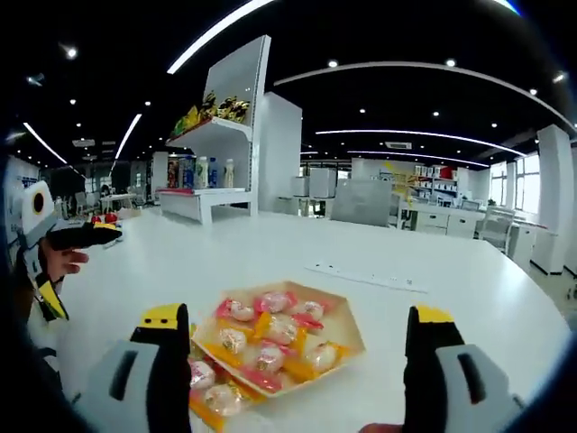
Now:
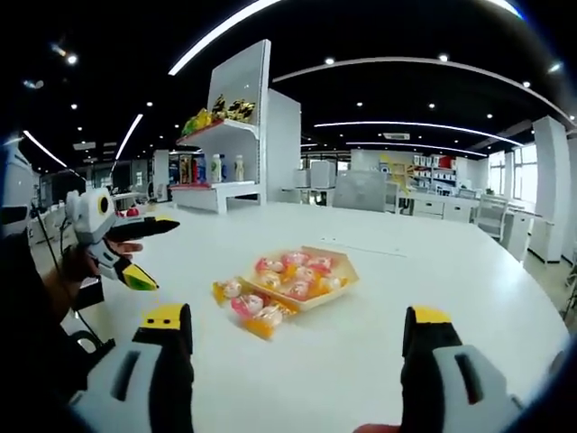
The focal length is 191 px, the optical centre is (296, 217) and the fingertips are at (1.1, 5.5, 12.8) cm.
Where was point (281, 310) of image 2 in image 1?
[238, 395]
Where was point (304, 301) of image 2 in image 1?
[277, 389]
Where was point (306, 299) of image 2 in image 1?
[280, 382]
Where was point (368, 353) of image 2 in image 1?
out of view
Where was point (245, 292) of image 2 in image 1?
[194, 357]
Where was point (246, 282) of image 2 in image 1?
[195, 342]
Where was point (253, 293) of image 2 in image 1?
[203, 362]
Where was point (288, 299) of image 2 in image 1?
[249, 382]
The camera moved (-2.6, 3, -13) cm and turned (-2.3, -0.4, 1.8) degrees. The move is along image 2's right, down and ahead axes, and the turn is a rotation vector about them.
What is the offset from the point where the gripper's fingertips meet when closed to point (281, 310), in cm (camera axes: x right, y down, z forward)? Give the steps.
Match in image 1: (238, 395)
Lens distortion: too large to triangulate
Depth by eye ≈ 24.6 cm
Right of the camera ≈ -2.2 cm
Down from the camera ≈ 13.1 cm
From the fingertips = (right, down, depth) - fingertips = (-2.2, 13.1, 24.6) - (1.1, 5.5, 12.8) = (-3.3, 7.6, 11.8) cm
If I closed now, would that point be between the fingertips? no
